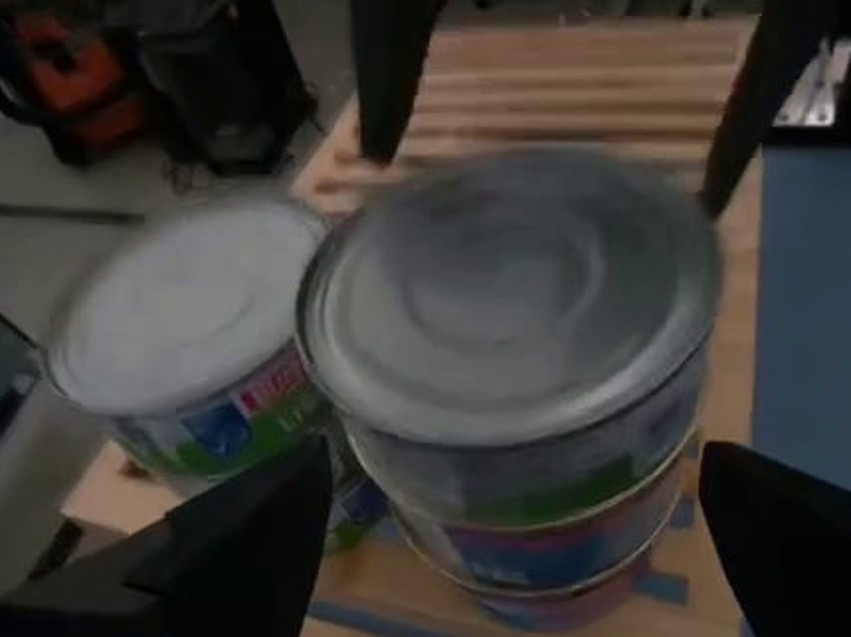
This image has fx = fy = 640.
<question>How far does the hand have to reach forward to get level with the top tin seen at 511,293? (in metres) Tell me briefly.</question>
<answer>Still 0.019 meters.</answer>
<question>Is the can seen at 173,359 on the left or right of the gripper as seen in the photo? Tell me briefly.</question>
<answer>Left, I think.</answer>
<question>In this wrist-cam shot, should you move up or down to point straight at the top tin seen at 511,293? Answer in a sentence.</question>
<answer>That's a move up.</answer>
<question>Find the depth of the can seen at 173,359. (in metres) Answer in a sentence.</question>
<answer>It's about 0.156 meters away.</answer>
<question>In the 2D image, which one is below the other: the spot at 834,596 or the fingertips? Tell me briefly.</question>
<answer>In the 2D image, the spot at 834,596 is below the fingertips.</answer>
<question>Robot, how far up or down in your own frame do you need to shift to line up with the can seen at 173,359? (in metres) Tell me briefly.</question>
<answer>0.003 meters up in the wrist view.</answer>
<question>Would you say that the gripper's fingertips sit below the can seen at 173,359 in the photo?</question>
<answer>Yes.</answer>
